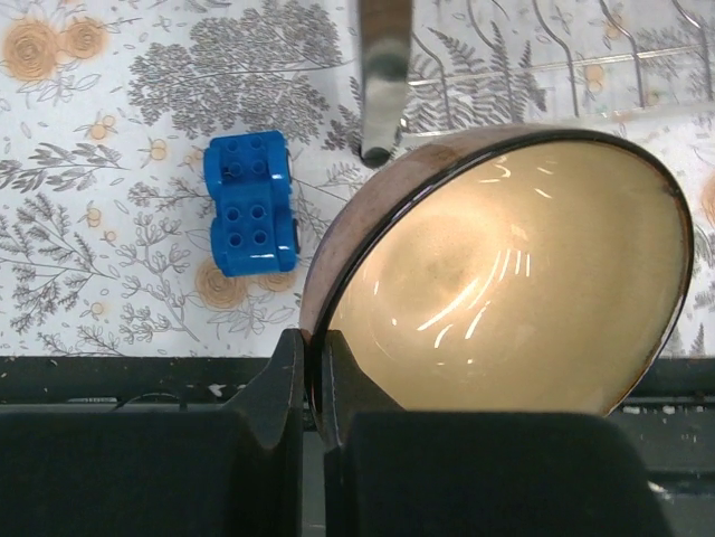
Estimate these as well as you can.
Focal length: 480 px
relative depth the point at (426, 36) wrt the point at (676, 241) (m): 0.18
